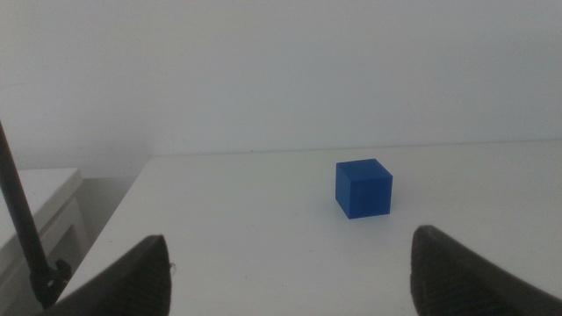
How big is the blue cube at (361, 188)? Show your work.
Actual span ≈ 6.6 cm
Edge pixels: (336, 191), (391, 185)
Span in the image = √((391 - 336)² + (191 - 185)²) = 55 px
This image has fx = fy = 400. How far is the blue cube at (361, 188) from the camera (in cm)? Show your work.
Depth = focal length · actual span / span in the image = 400 · 6.6 / 55 = 48.0 cm
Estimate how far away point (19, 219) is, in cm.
41.0
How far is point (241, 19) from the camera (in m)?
0.563
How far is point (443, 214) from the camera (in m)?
0.467
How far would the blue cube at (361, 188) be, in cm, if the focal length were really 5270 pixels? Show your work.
Depth = focal length · actual span / span in the image = 5270 · 6.6 / 55 = 632.4 cm
